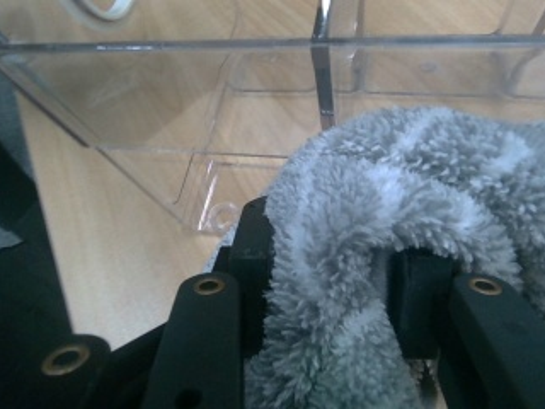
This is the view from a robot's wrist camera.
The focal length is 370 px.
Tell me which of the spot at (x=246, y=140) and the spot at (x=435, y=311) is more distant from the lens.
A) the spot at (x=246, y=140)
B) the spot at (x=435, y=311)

A)

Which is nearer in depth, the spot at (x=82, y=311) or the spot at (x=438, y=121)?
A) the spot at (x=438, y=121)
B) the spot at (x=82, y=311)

A)

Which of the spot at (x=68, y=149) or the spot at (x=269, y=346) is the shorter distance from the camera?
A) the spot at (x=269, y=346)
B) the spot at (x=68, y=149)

A)

